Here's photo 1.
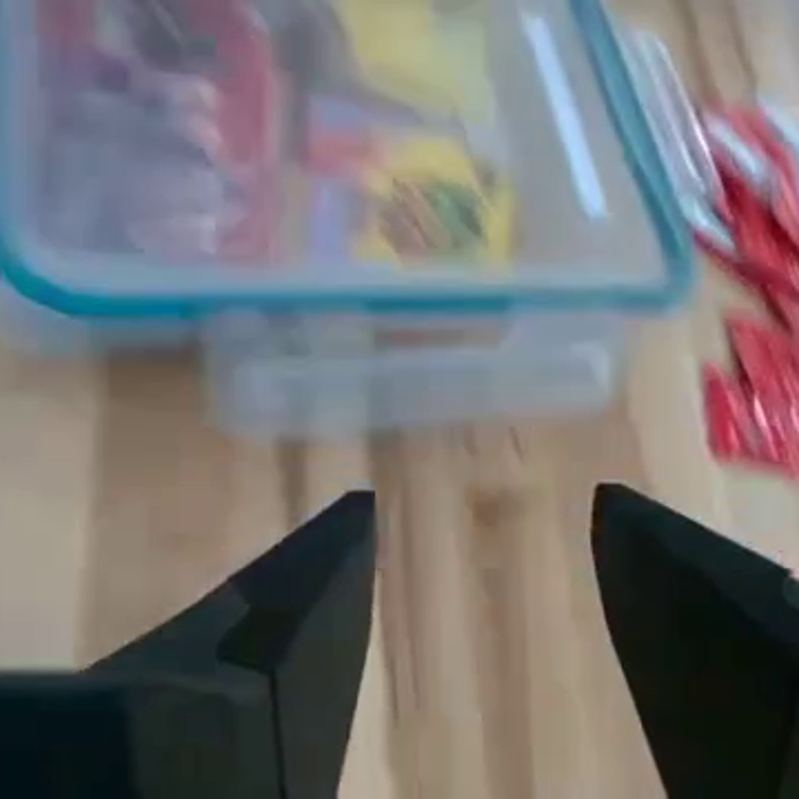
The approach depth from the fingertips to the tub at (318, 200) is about 21.3 cm.
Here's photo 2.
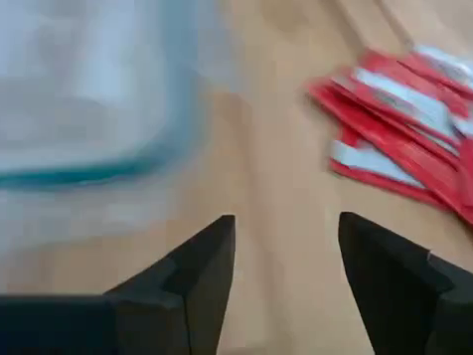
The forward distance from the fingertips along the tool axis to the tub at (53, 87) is 13.3 cm.
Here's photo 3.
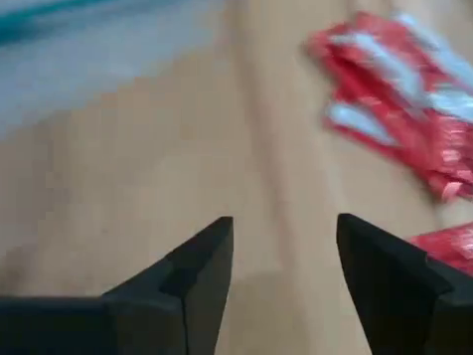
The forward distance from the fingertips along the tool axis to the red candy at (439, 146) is 14.1 cm.
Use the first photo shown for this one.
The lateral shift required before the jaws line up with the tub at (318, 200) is 5.6 cm to the left.
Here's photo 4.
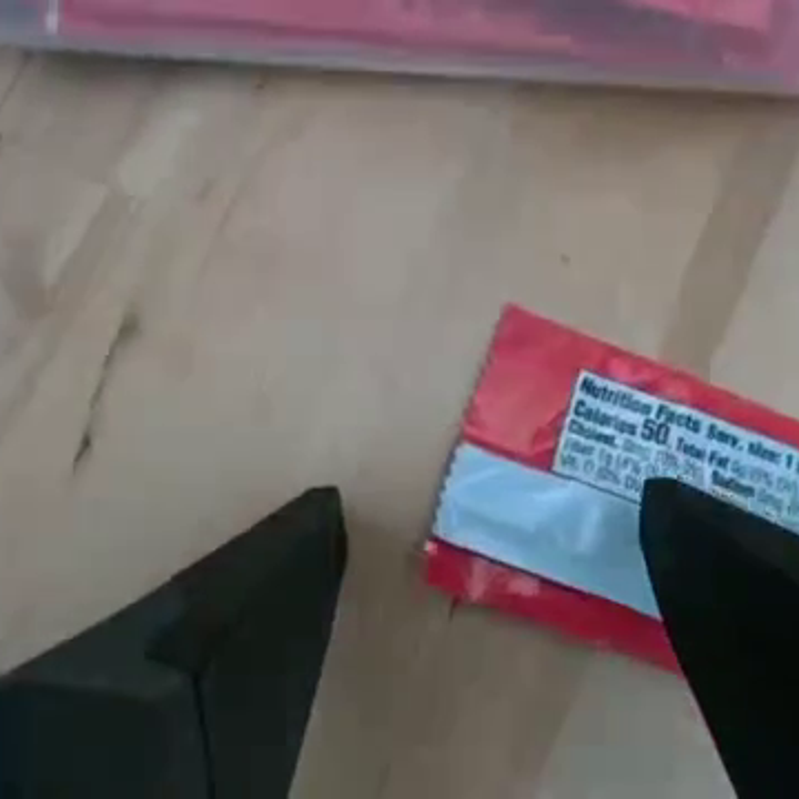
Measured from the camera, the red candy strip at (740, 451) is 11.0 cm away.
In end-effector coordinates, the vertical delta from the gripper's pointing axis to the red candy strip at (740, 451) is 1.0 cm up.
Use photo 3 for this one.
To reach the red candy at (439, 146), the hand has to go right.
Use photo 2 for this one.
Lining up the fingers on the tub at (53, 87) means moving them 15.3 cm to the left and 3.6 cm up.
